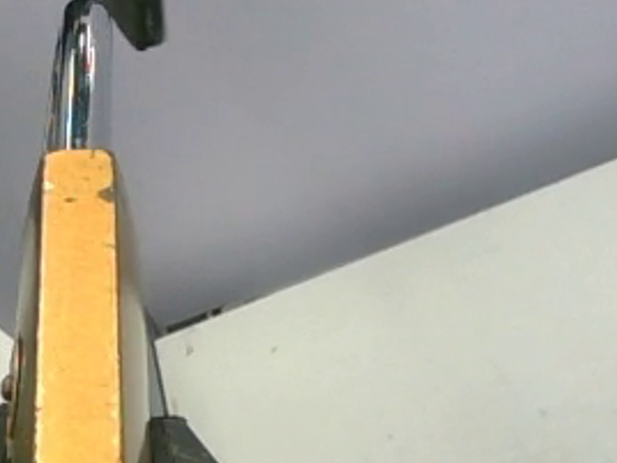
**Question:** The point at column 166, row 229 — depth?
**Answer:** 85.6 cm

**Question:** Estimate how far from the lens the point at column 615, row 26 is.
**Answer:** 86.5 cm

**Question:** I want to know how far the point at column 217, row 438 is from the camera.
**Answer:** 73.7 cm

